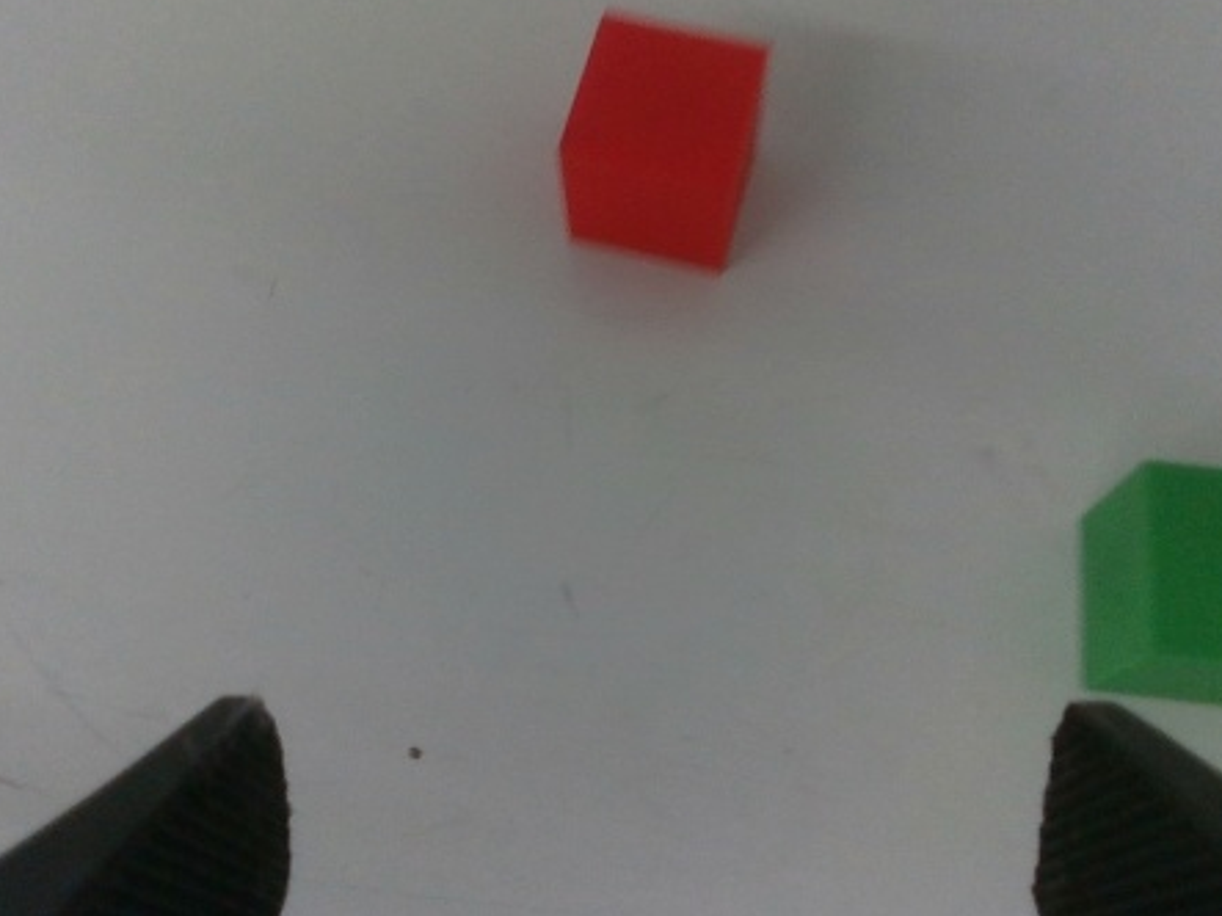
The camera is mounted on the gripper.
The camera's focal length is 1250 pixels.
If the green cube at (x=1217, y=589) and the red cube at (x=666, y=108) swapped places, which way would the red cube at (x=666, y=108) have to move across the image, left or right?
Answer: right
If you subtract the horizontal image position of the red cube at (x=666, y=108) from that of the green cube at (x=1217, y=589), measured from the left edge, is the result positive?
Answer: yes
